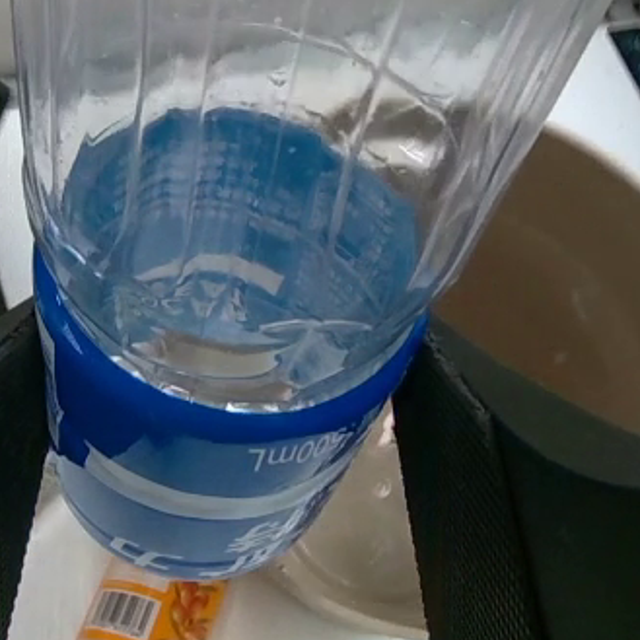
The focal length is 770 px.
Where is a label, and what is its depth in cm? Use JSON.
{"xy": [148, 617], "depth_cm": 36.4}
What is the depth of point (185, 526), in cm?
11.8
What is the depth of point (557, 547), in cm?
6.4
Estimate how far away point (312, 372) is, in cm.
10.4
